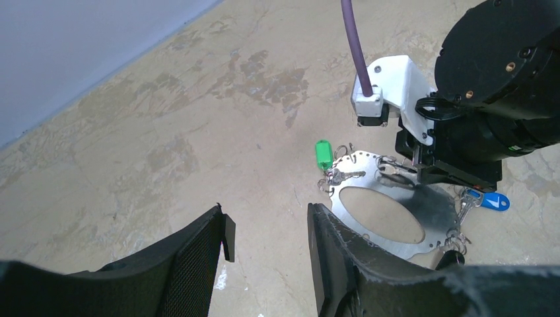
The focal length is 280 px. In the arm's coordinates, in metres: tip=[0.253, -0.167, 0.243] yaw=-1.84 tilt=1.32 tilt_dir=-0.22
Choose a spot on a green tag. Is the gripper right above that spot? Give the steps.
Green tag: at (323, 148)
Going straight down, the gripper lands at: (311, 264)
Gap right in the image ~ 0.026 m
Gap up in the image ~ 0.148 m
Image right, in the arm's axes = (cos(yaw), sin(yaw)) = (cos(-1.84), sin(-1.84)) = (-0.266, -0.964)
Image up, in the arm's axes = (-sin(yaw), cos(yaw)) = (0.964, -0.266)
Move = gap right * image right + gap up * image up = 0.026 * (-0.266, -0.964) + 0.148 * (0.964, -0.266) = (0.136, -0.064) m
Target = tip + move = (0.253, -0.167) + (0.136, -0.064) = (0.389, -0.231) m
Distance to move = sqrt(0.136**2 + (-0.064)**2) = 0.150 m
Lined up (within 0.02 m)? 0.150 >= 0.02, so no
